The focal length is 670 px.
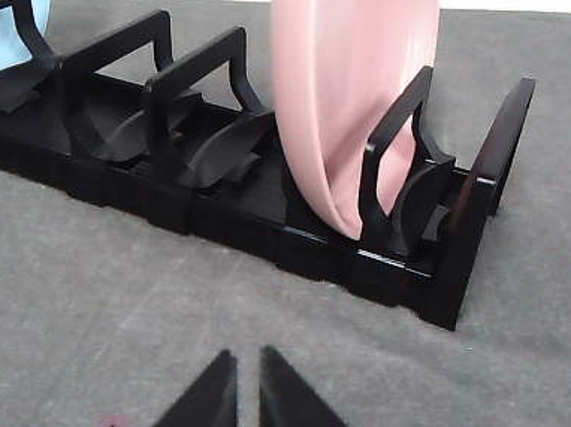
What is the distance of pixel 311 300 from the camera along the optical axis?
314mm

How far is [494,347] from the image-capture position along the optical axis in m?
0.30

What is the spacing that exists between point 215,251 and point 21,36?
23.4 centimetres

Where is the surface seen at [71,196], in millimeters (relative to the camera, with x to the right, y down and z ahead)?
(-119, -10, 370)

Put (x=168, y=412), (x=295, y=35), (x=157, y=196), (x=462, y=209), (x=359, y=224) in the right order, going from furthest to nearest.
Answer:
(x=157, y=196)
(x=359, y=224)
(x=462, y=209)
(x=295, y=35)
(x=168, y=412)

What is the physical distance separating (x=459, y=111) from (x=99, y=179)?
275mm

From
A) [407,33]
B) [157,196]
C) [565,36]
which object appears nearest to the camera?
[157,196]

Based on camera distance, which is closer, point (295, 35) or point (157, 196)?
point (295, 35)

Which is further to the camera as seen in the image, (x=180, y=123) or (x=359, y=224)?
(x=180, y=123)

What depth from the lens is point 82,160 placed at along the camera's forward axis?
36.0 centimetres

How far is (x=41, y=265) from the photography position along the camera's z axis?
32.0 cm

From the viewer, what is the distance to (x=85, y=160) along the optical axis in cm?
35.9

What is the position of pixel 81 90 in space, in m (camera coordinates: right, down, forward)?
(-0.110, -0.066, 0.358)

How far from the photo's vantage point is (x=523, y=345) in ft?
0.99

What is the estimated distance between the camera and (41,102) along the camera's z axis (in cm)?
44.3

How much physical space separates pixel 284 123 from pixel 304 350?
0.322 ft

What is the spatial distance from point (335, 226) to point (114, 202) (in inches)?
5.25

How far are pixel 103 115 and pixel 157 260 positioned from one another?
144 millimetres

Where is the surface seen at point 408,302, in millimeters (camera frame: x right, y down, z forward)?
(56, 40, 311)

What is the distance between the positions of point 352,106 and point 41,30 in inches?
9.66

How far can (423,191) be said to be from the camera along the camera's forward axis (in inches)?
14.15

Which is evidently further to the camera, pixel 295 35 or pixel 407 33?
pixel 407 33

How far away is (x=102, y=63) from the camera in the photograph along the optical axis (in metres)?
0.37
